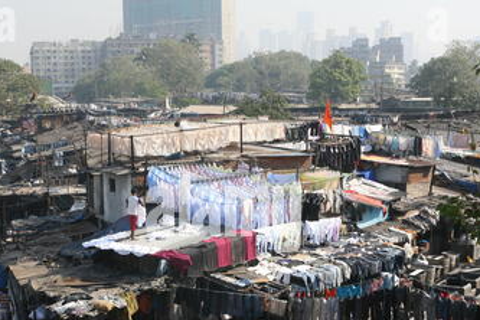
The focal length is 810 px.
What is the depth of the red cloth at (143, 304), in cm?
1463.7
